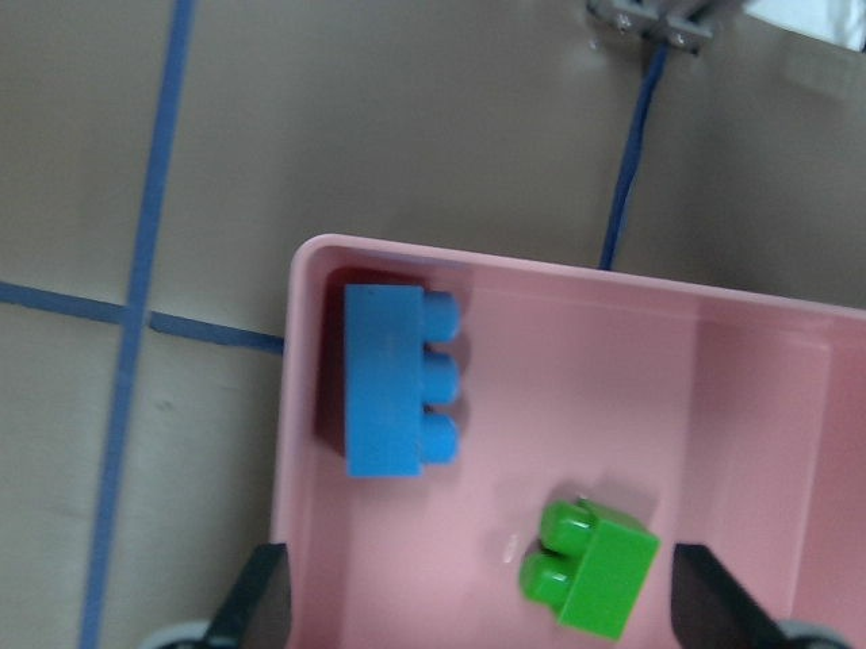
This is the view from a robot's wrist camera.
Query: How far is the green block near (590, 568) from the fingertips, broken down into sideways, up-down and forward-back (cm)?
Result: Right 6.7 cm, down 8.8 cm, forward 16.1 cm
Query: whats the distance gripper tips -> the blue block near (395, 377)
[cm]
Result: 15.7 cm
